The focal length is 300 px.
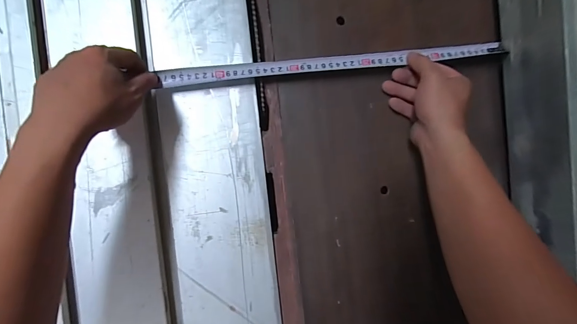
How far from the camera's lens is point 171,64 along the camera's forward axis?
1.331 ft

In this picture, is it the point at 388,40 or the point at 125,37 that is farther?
the point at 388,40

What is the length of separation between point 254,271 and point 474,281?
26.2cm

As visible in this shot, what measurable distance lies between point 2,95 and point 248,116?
317 mm

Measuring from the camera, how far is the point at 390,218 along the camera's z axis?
1.438 feet

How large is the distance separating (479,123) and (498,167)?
7.6 centimetres

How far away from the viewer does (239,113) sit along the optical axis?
41.7cm

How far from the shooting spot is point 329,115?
42.6cm

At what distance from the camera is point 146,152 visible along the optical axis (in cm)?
40.7

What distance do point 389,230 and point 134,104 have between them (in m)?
0.369

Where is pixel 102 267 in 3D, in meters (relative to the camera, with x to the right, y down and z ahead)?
(-0.246, 0.139, 0.397)

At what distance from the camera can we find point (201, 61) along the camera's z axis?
0.411 metres

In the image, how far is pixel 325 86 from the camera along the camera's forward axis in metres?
0.422

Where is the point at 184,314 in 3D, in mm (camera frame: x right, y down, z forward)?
(-142, 208, 409)

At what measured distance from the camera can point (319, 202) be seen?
16.68 inches

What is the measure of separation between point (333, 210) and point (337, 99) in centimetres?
15.8

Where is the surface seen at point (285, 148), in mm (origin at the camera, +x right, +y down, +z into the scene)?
(-4, -19, 424)

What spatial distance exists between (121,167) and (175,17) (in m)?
0.215

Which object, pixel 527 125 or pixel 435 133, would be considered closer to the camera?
pixel 435 133

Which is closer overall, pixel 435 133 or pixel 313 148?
pixel 435 133

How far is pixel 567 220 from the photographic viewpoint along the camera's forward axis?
36.4cm
